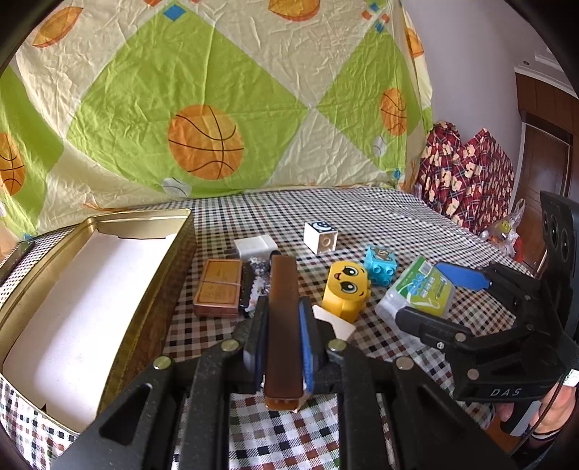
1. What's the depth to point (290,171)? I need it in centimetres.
Roughly 49.5 centimetres
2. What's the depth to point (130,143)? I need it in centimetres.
Roughly 31.2 centimetres
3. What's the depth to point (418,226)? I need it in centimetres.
Roughly 41.0 centimetres
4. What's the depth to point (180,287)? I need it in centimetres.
Roughly 21.0 centimetres
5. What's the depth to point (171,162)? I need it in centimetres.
Roughly 36.9 centimetres
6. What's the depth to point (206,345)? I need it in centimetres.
Roughly 16.0 centimetres
